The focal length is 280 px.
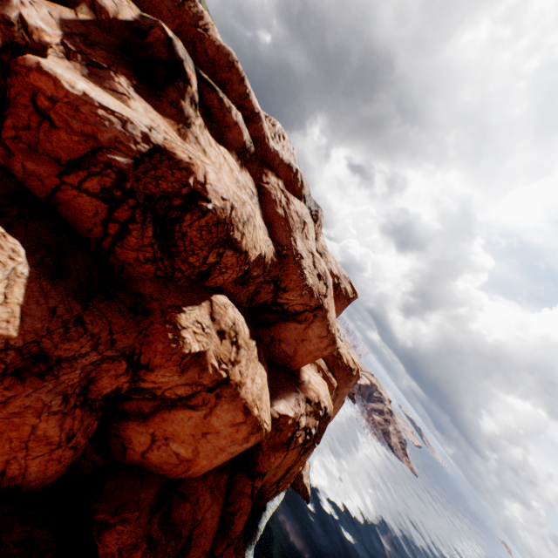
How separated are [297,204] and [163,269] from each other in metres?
19.6

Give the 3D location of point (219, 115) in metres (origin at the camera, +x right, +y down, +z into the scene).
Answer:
(-5.69, -15.56, 26.56)

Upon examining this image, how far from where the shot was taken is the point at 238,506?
2859 centimetres

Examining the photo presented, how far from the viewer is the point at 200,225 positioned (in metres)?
19.5

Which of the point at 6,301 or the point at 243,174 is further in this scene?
the point at 243,174

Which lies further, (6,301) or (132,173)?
(132,173)

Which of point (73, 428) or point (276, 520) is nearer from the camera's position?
point (73, 428)

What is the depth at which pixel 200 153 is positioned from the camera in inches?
894

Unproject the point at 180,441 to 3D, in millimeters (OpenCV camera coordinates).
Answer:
(-7910, 13113, 22500)

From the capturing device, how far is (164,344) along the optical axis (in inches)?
723

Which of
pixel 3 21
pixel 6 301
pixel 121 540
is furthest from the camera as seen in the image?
pixel 121 540

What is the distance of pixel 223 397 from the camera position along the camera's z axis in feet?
73.4

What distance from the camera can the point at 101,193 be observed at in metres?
16.5

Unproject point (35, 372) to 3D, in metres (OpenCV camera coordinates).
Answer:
(-13.28, 5.11, 15.20)

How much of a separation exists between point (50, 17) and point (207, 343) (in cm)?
2306

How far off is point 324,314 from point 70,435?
2621 cm

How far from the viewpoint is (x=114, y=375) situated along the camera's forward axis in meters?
18.2

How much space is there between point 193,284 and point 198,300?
1332 mm

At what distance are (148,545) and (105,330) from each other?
1695 centimetres

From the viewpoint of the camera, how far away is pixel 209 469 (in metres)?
25.1

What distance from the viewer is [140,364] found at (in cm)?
1872

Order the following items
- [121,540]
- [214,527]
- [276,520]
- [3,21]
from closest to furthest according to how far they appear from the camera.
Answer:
[3,21] < [121,540] < [214,527] < [276,520]

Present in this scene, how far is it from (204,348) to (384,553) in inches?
2757
